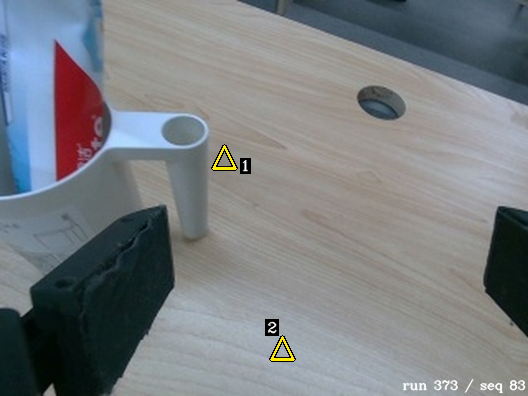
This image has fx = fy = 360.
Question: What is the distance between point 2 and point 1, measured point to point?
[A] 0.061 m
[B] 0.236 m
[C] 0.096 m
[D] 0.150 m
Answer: [D] 0.150 m

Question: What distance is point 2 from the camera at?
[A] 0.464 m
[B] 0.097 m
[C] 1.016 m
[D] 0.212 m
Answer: [D] 0.212 m

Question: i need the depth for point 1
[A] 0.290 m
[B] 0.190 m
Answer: [A] 0.290 m

